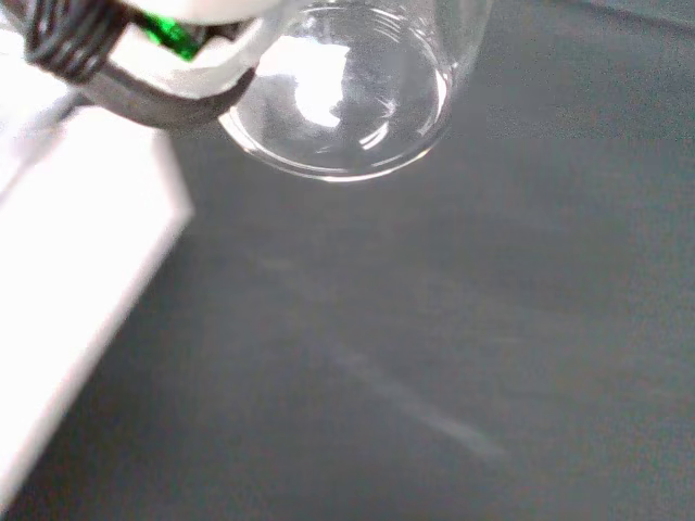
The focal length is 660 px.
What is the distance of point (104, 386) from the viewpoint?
0.729 feet

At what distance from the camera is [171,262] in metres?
0.251

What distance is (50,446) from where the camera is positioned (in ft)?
0.690

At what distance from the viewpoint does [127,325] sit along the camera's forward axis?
23.5 cm

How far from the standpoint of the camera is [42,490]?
20.3cm

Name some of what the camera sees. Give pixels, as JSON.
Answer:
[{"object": "grey-black cloth", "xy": [456, 348]}]
